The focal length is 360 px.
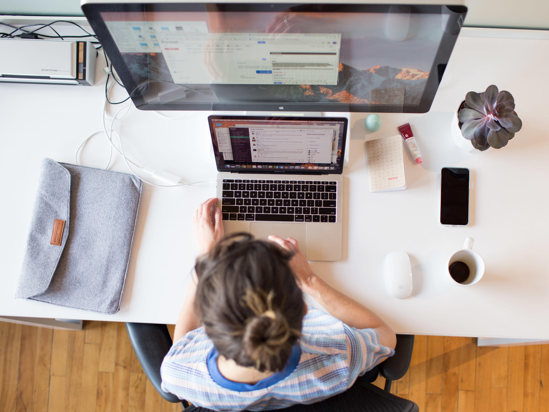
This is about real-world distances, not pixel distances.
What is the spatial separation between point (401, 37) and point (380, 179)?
1.38 ft

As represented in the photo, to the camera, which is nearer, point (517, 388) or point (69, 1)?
point (69, 1)

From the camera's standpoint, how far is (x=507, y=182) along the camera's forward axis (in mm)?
1015

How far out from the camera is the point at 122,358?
1.60 m

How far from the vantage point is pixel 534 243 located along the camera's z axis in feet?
3.26

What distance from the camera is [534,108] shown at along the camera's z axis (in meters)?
1.04

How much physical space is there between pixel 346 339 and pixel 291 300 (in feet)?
0.97

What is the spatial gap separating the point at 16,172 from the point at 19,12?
0.50 m

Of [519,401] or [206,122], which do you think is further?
[519,401]

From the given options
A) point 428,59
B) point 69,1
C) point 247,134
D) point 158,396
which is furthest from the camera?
point 158,396

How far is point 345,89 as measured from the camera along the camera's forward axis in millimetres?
824

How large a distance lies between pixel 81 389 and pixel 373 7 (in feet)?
5.98

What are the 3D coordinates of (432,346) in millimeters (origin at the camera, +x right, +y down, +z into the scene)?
(697, 617, 1606)

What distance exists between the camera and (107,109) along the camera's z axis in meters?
1.06

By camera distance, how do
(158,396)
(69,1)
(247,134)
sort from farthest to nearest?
1. (158,396)
2. (69,1)
3. (247,134)

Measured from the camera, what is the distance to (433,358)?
5.25ft

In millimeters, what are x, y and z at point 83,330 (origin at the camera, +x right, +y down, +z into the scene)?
(-860, 559, 1612)

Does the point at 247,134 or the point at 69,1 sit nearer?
the point at 247,134

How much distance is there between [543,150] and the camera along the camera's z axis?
3.36ft

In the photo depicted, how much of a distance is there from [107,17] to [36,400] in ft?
5.63

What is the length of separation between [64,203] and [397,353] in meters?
1.00

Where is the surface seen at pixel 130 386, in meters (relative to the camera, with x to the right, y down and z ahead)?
(-0.64, 0.80, 1.58)

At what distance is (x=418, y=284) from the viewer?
0.98 metres
